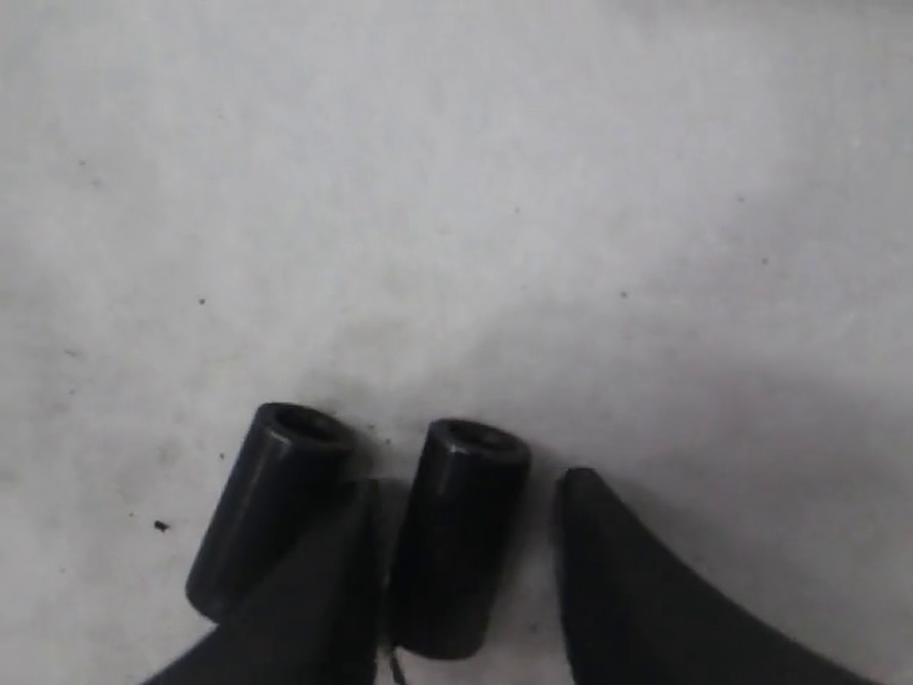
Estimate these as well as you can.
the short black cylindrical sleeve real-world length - 39 millimetres
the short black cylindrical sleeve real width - 18 millimetres
